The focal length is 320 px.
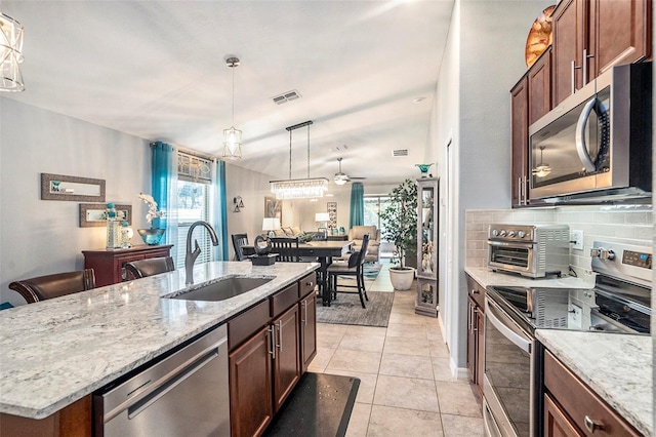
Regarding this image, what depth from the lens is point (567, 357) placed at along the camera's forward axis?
0.94 meters

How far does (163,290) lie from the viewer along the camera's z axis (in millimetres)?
1793

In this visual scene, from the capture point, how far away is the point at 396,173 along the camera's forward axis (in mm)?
9852

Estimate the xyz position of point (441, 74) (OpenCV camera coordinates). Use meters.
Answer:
(1.37, -1.74, 3.83)

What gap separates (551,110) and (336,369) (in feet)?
7.96

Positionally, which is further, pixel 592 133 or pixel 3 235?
pixel 3 235

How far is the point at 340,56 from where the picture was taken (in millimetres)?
3262

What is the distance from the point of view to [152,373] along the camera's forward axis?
3.28 feet

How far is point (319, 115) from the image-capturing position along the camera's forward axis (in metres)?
4.87

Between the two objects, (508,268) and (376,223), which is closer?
(508,268)

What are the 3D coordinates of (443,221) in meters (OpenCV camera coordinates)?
(1.34, 0.03, 3.69)

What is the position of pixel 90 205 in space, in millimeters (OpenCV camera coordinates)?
(-2835, -153, 3779)

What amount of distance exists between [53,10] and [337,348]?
352cm

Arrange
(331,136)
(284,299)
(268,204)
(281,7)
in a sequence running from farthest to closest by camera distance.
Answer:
(268,204) > (331,136) > (281,7) > (284,299)

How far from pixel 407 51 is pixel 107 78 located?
299 centimetres

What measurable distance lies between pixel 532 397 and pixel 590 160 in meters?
0.91

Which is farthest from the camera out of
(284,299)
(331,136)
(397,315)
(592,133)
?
(331,136)

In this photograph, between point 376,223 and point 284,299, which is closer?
point 284,299

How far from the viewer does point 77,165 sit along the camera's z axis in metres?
3.64

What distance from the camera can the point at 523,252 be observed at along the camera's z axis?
213cm

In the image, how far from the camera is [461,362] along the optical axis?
8.47 feet

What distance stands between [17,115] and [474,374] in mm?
4664

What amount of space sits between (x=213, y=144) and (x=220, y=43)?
2.75m
